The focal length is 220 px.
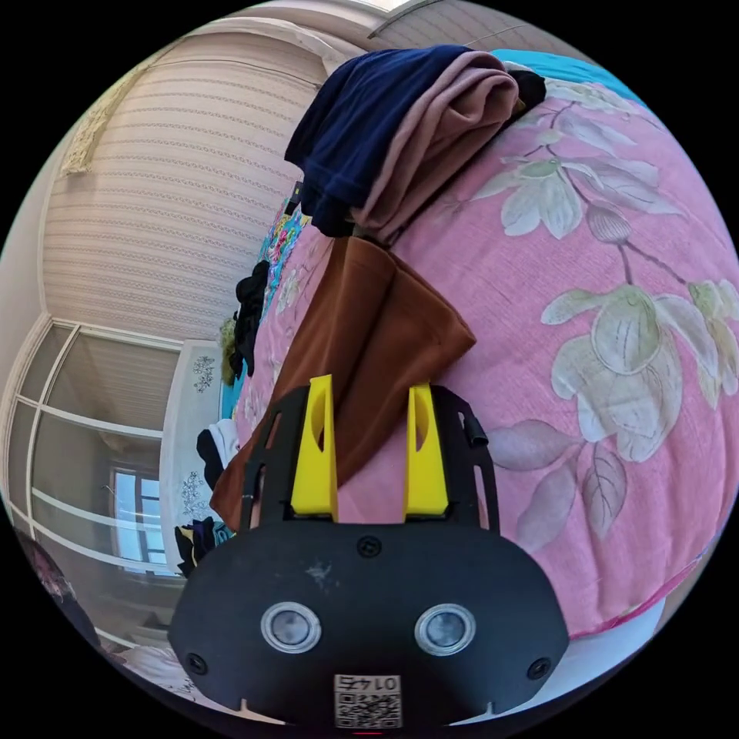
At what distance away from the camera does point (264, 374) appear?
0.51 m

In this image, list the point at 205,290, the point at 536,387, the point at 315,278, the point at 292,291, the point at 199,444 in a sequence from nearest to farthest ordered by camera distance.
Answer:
1. the point at 536,387
2. the point at 315,278
3. the point at 292,291
4. the point at 199,444
5. the point at 205,290

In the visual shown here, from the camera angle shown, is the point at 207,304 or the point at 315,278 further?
the point at 207,304

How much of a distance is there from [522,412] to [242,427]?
2.667 feet

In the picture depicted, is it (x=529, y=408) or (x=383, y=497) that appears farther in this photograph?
(x=383, y=497)

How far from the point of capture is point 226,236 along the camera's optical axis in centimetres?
108.1

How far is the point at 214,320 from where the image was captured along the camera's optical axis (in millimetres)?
1515

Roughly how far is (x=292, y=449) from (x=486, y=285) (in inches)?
5.42

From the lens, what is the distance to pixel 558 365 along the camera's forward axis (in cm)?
8.2

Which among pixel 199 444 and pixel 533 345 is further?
pixel 199 444

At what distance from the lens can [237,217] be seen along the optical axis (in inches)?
40.07

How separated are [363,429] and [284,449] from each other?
0.10 m

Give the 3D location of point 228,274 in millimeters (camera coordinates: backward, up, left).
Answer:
(-1292, 763, 1052)

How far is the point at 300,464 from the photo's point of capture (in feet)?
0.23

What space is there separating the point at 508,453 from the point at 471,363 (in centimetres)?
5.5

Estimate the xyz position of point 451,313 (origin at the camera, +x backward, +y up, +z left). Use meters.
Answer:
(-0.121, 0.038, -0.049)

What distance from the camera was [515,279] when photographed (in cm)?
10.1

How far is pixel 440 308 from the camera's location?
0.13 metres

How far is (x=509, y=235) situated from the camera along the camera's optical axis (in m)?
0.10

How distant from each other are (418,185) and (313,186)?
0.12 metres

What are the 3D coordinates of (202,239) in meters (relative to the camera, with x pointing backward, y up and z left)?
(-1.015, 0.928, 1.130)

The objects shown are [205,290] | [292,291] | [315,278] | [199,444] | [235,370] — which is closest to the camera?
[315,278]

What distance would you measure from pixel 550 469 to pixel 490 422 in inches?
1.62
